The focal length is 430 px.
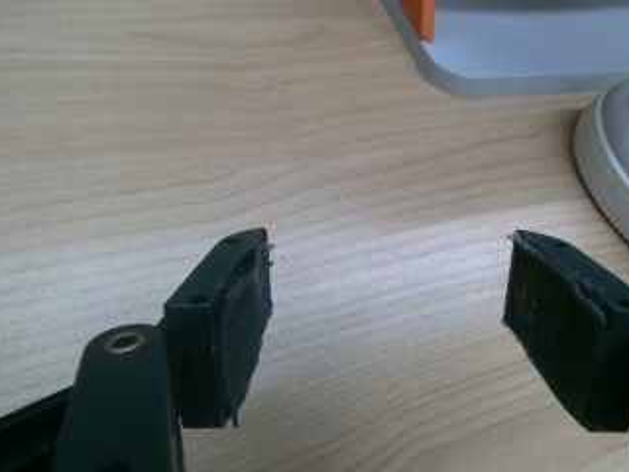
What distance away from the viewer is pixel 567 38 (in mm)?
249

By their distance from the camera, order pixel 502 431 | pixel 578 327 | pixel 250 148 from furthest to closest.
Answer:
pixel 250 148, pixel 502 431, pixel 578 327

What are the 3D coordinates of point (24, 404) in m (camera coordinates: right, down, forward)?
(-0.081, 0.047, 0.126)

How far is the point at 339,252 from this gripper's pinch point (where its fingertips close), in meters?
0.052

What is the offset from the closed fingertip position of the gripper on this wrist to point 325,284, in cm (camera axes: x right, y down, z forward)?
(-1.5, 1.1, 4.4)

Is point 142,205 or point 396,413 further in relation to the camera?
point 142,205

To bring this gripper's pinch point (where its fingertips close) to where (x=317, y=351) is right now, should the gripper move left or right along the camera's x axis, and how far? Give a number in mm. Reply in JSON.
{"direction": "left", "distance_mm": 18}

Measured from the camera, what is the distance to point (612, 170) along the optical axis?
0.178m

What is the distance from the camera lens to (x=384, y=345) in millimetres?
146

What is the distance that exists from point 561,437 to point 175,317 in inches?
5.29

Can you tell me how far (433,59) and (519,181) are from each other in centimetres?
7.8

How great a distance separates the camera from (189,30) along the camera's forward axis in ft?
0.726

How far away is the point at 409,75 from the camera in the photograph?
0.224 m

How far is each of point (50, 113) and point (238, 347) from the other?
0.157m

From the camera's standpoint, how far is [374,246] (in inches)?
6.53

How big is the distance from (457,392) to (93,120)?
6.96 inches

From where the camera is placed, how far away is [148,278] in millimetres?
149

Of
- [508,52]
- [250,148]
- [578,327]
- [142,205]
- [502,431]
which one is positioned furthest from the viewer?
[508,52]

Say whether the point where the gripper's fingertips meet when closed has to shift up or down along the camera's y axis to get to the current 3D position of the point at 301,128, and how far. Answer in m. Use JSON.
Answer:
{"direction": "up", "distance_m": 0.055}

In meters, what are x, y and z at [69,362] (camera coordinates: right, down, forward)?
(-0.073, 0.038, 0.133)

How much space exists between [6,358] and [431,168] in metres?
0.169

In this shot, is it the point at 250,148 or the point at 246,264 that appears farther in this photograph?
the point at 250,148

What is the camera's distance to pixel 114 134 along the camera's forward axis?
0.590 ft

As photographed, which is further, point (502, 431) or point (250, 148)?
point (250, 148)

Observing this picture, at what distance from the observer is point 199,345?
0.070m

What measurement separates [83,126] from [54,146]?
0.014 m

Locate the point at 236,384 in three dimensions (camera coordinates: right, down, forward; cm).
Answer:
(-1.4, 2.7, 7.8)
